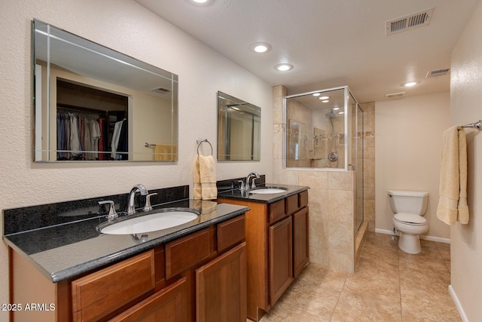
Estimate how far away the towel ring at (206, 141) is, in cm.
185.1
